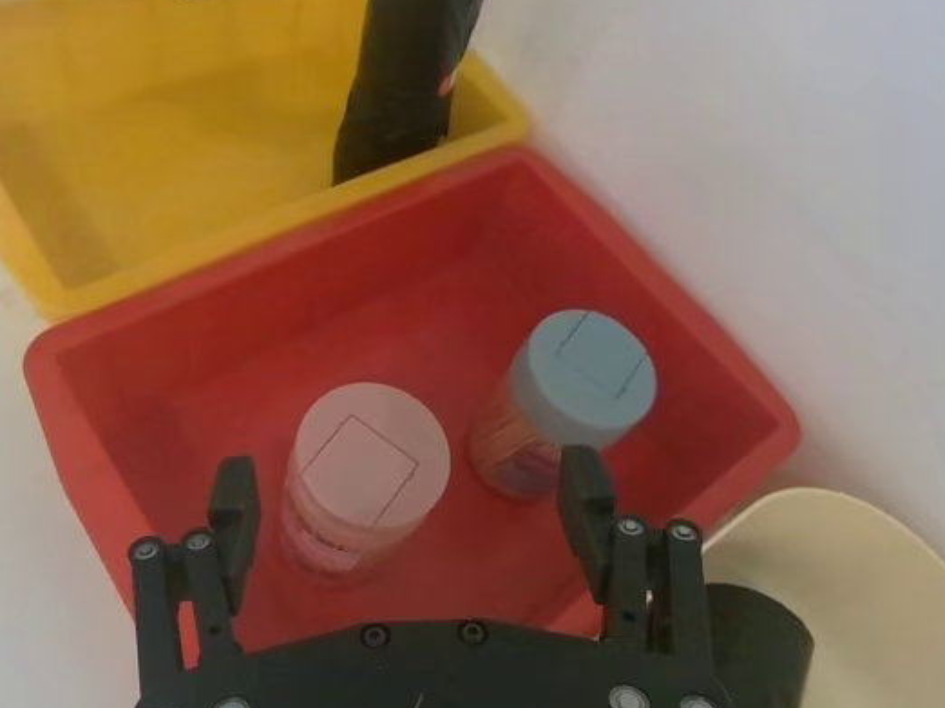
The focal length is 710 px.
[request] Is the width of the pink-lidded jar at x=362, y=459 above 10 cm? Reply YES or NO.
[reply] NO
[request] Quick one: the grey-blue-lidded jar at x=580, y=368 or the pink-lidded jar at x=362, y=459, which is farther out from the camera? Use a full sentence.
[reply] Of the pink-lidded jar at x=362, y=459 and the grey-blue-lidded jar at x=580, y=368, the more remote from the camera is the grey-blue-lidded jar.
